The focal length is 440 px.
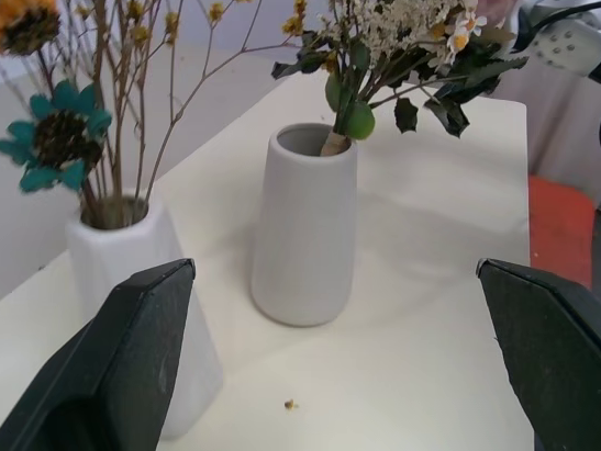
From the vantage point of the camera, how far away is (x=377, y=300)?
1.142 feet

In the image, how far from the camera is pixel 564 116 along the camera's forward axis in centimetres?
108.0

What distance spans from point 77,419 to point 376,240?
0.360 meters

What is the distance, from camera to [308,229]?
0.915ft

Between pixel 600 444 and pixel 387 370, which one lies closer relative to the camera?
pixel 600 444

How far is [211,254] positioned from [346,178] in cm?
15.6

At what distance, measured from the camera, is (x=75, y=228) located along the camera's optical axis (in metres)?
0.182

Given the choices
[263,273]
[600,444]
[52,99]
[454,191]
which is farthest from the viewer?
[454,191]

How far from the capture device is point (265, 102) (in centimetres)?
60.6

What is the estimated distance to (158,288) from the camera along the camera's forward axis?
0.080m

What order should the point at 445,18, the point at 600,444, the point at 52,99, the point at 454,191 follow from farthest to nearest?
the point at 454,191
the point at 445,18
the point at 52,99
the point at 600,444

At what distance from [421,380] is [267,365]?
106 mm

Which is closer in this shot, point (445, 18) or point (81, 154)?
point (81, 154)

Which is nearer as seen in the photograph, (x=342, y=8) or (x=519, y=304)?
(x=519, y=304)

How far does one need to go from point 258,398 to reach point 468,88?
9.55 inches

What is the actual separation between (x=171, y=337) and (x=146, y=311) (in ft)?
0.046

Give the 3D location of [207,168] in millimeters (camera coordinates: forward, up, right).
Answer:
(475, 62, -102)

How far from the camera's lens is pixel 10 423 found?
2.20 inches

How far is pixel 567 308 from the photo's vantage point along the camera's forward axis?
72mm

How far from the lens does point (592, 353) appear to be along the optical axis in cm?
6.4

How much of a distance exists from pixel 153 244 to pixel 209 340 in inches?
4.09

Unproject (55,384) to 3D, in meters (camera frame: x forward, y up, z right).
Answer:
(0.059, -0.022, -0.034)

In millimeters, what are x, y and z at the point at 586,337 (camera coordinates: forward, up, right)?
(66, -17, 44)
